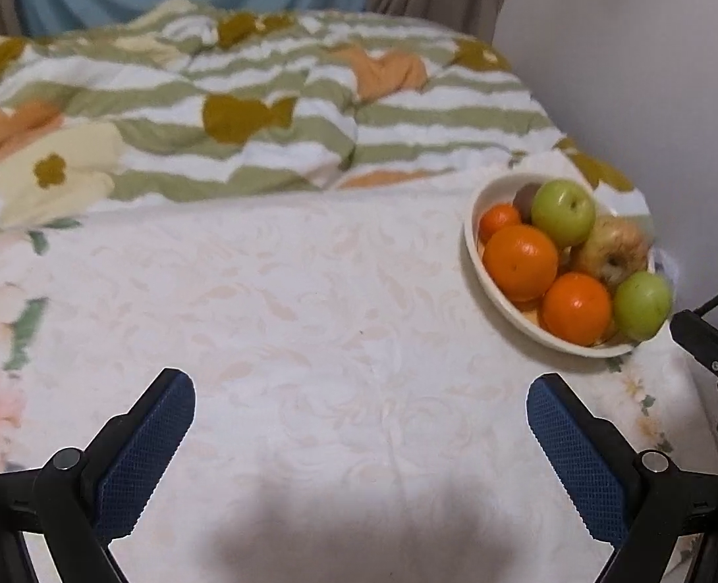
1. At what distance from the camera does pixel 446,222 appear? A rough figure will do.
36 centimeters
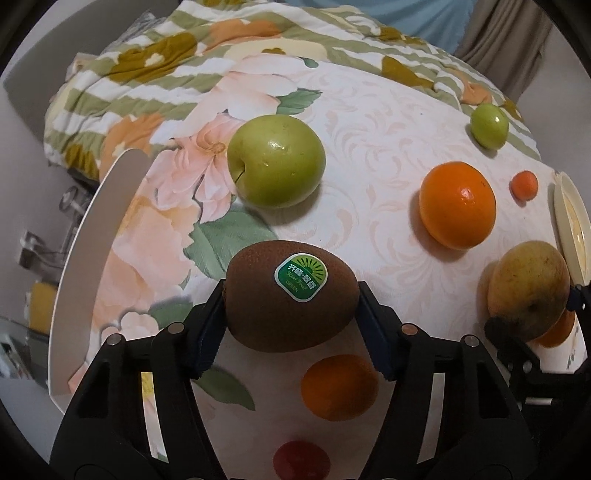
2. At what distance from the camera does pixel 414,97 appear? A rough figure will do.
20 centimeters
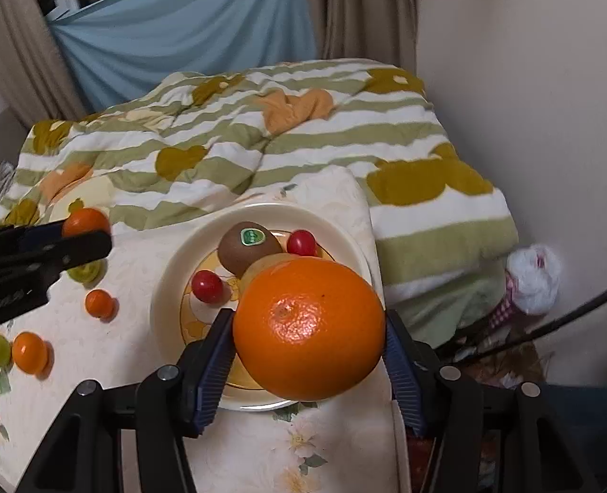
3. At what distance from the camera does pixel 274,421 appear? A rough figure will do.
21 centimeters
